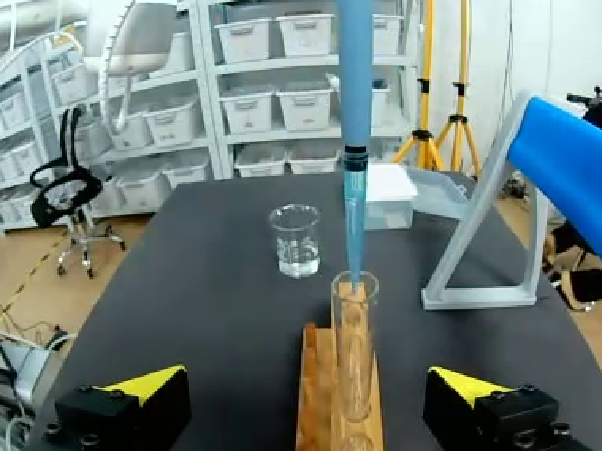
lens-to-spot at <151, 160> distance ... 221.9 cm
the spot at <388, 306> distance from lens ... 39.9 cm
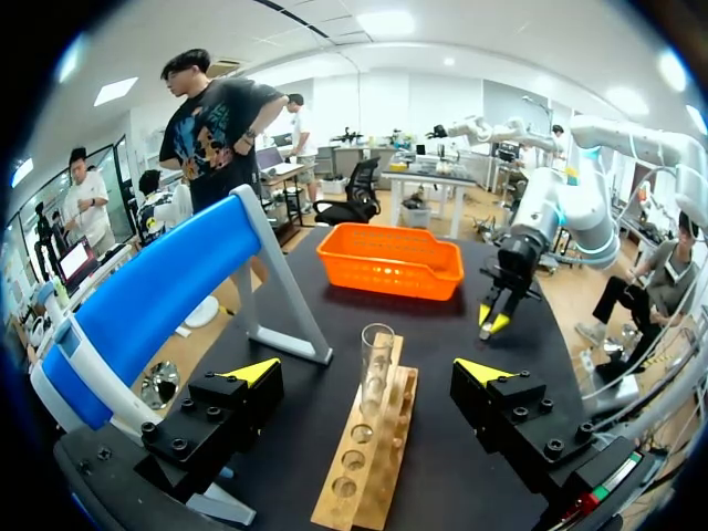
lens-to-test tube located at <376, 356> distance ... 14.4 cm
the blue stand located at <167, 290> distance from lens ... 14.0 cm
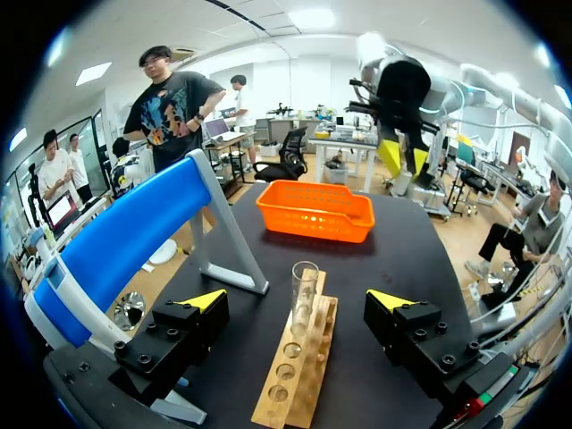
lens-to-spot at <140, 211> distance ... 14.7 cm
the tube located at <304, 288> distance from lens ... 14.4 cm
